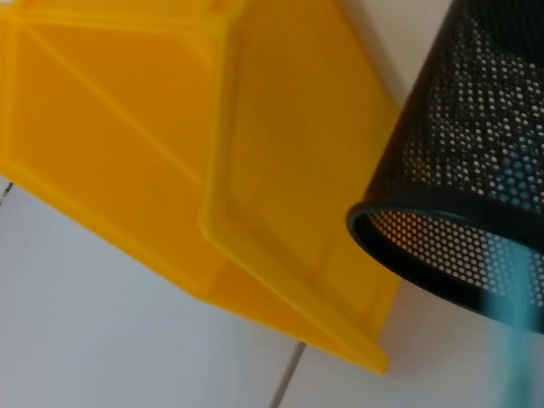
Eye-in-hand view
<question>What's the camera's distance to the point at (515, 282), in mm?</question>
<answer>230</answer>
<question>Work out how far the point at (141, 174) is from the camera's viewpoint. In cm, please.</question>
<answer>37.9</answer>
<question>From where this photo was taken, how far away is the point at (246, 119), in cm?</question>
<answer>24.3</answer>
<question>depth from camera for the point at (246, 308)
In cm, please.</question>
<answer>43.0</answer>
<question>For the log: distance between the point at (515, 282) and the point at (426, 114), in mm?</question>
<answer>72</answer>
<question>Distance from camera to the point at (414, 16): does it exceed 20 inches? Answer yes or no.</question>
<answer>no</answer>
